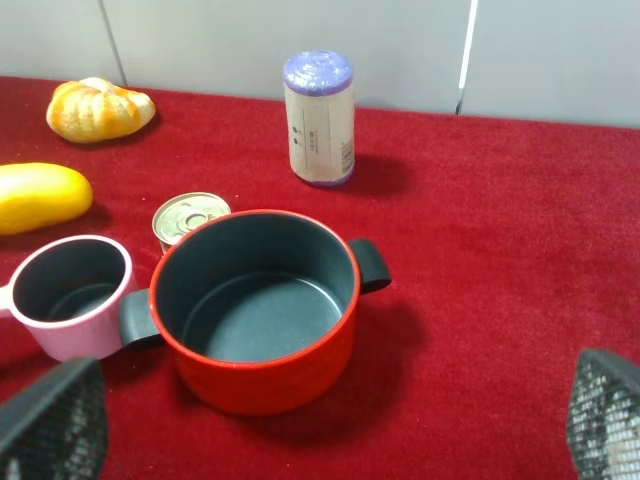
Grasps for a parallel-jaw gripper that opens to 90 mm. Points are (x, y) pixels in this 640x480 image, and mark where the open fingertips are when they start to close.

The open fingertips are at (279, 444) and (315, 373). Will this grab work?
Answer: No

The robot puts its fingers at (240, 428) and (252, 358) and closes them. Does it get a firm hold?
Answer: Yes

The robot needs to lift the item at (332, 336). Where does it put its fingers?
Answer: [[320, 293], [384, 295]]

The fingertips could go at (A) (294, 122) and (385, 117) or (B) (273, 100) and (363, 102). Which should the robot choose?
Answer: B

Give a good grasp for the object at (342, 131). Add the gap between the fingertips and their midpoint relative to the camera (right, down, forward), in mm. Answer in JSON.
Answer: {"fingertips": [[273, 98], [364, 95]], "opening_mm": 82, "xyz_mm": [-3, -130, 548]}

